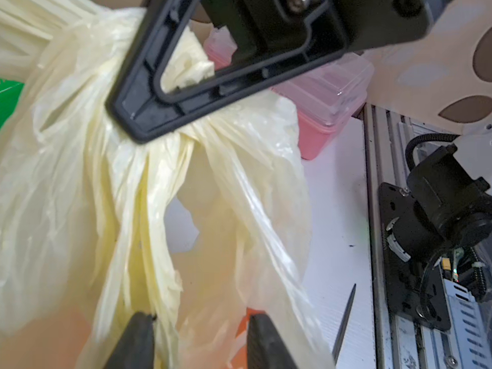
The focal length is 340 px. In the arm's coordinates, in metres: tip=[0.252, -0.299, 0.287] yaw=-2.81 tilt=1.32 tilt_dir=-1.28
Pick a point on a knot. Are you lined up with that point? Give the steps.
Knot: pixel (80, 47)
Going straight down, the gripper lands: below the image
Offset right in the image ≈ -0.042 m
Offset up in the image ≈ 0.047 m
Image right, in the arm's axes = (cos(yaw), sin(yaw)) = (cos(-2.81), sin(-2.81)) = (-0.946, -0.326)
Image up, in the arm's axes = (-sin(yaw), cos(yaw)) = (0.326, -0.946)
Move = offset right × image right + offset up × image up = -0.042 × (-0.946, -0.326) + 0.047 × (0.326, -0.946) = (0.055, -0.031) m
Target = tip + move = (0.252, -0.299) + (0.055, -0.031) = (0.307, -0.330) m
Distance to move = √(0.055² + (-0.031)²) = 0.063 m
Lined up (within 0.02 m)? 0.063 ≥ 0.02, so no
